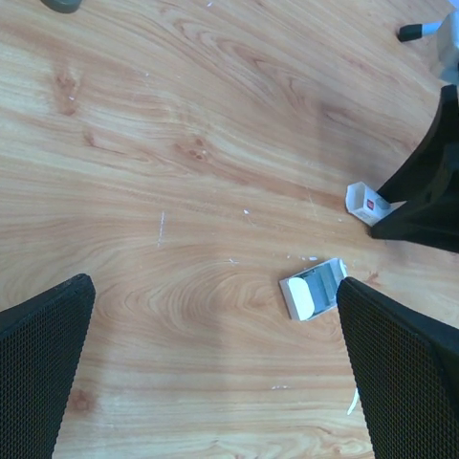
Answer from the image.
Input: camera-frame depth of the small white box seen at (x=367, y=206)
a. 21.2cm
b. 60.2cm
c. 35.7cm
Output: c. 35.7cm
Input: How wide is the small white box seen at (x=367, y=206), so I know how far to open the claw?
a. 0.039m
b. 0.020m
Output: a. 0.039m
